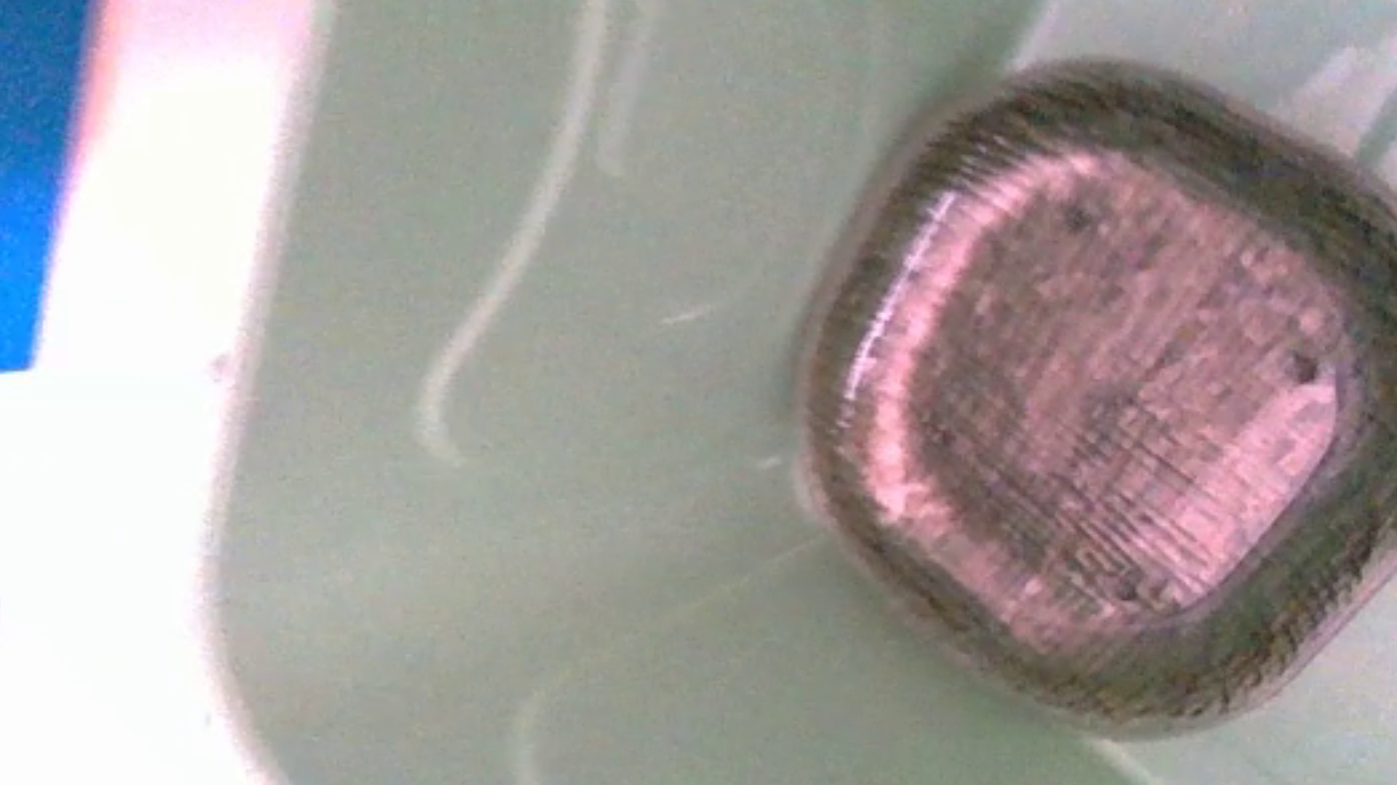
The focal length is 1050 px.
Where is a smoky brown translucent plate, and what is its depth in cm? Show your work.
Pixel: (1136, 375)
Opposite edges: (982, 669), (1275, 126)
Span in pixels = √((1275 − 982)² + (669 − 126)²) = 617 px
True span ≈ 14.4 cm
Depth = focal length × true span ÷ span in pixels = 1050 × 14.4 ÷ 617 = 24.5 cm
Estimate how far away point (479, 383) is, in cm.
21.7
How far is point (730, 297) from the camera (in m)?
0.261
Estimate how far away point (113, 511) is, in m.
0.462
